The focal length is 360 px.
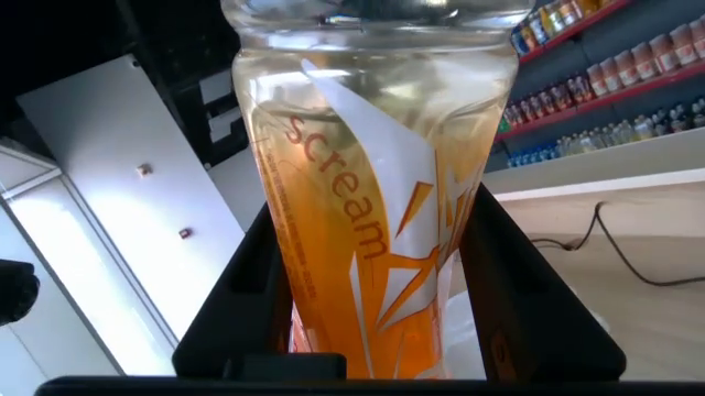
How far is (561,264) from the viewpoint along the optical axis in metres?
0.692

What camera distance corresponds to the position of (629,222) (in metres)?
0.634

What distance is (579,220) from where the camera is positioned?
2.396 ft

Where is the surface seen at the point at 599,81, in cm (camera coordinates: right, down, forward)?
(133.7, -62.3, 190.1)

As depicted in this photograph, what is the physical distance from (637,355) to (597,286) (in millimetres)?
166

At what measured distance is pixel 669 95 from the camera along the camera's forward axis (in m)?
1.787

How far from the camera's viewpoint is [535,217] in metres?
0.846

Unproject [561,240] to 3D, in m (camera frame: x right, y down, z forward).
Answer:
(0.455, 0.091, 0.768)

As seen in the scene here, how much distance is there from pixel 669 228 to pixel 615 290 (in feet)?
0.489

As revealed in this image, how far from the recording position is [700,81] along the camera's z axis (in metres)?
1.659

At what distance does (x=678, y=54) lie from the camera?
157.6cm

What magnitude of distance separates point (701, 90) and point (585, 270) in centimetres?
173.5

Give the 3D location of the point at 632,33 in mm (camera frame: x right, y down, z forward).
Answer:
(1386, -808, 1740)

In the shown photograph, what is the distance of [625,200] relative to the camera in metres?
0.619

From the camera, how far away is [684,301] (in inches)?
17.92
